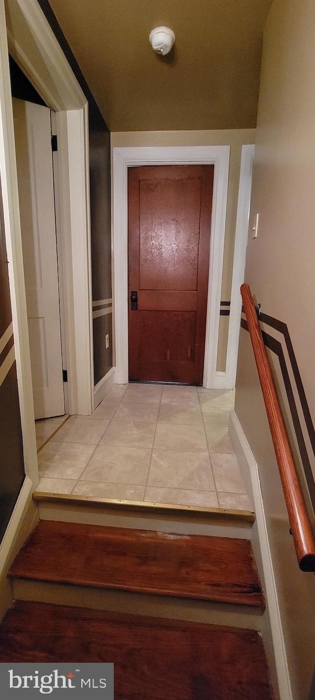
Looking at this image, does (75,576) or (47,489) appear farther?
(47,489)

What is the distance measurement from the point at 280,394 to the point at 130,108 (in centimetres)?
224

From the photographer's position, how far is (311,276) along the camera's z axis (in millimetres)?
766

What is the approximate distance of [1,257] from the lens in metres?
1.02

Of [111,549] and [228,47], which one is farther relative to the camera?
[228,47]

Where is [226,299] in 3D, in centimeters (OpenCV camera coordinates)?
(63, -46, 258)

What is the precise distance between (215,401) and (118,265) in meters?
1.47

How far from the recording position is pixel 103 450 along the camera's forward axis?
1646 millimetres

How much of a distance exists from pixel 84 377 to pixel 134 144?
1.97 m

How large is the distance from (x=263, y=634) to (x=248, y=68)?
2706 mm

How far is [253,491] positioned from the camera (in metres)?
1.21

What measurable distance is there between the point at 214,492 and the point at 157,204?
2.29 meters

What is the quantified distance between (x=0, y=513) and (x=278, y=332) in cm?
122

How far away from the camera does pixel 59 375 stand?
202cm

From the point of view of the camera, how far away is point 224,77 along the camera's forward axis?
67.4 inches

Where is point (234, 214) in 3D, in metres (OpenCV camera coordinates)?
(0.66, -1.16, 2.42)

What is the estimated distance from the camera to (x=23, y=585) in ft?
3.59

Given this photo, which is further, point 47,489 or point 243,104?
point 243,104

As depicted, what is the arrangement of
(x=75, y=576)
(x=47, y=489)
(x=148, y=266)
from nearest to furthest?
(x=75, y=576), (x=47, y=489), (x=148, y=266)

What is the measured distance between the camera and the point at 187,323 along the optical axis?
8.80 ft

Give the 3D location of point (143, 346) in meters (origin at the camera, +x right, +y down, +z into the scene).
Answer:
(-0.13, -0.03, 2.77)

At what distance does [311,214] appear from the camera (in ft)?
2.58

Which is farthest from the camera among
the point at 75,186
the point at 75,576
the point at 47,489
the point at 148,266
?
the point at 148,266
